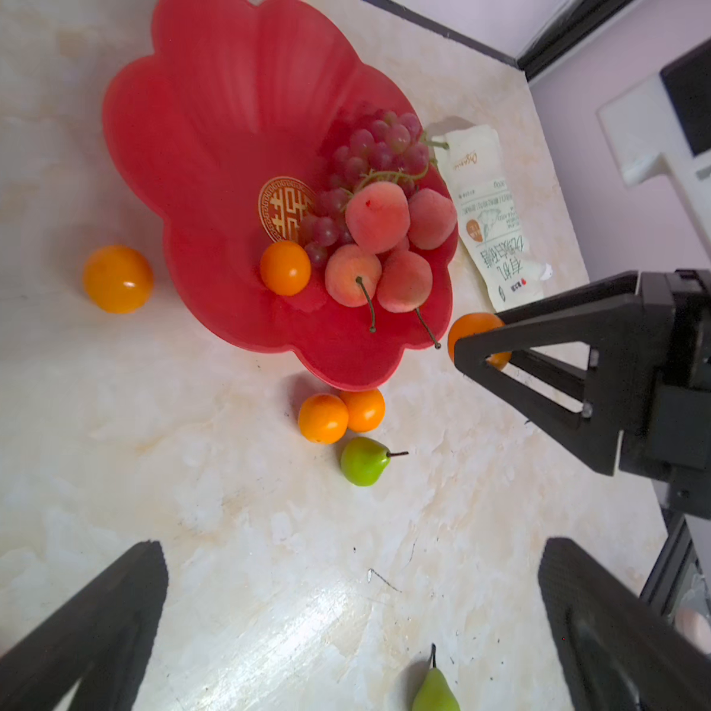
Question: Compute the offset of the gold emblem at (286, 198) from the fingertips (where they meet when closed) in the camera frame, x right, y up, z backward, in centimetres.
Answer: -4.6, 14.9, -20.3

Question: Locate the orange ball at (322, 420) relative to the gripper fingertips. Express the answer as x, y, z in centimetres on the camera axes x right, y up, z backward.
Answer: -1.6, 0.3, -15.4

